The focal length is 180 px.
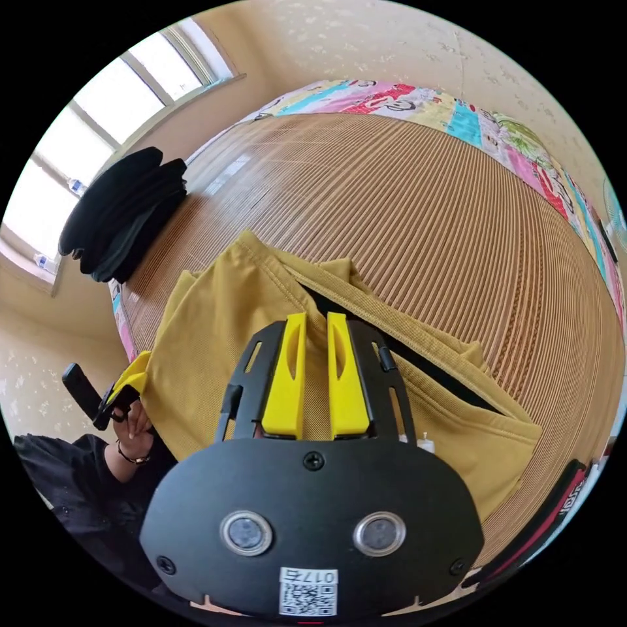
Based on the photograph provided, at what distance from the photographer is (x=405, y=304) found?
0.17m

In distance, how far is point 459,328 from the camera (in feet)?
0.47

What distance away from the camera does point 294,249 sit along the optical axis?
0.21 metres

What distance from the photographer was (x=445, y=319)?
14.8 centimetres

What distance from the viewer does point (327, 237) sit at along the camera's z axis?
203mm

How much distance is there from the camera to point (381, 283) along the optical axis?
17.6 cm

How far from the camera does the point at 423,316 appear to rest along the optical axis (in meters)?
0.15

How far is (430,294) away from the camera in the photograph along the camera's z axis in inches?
6.21

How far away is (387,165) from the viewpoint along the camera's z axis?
21.7 cm
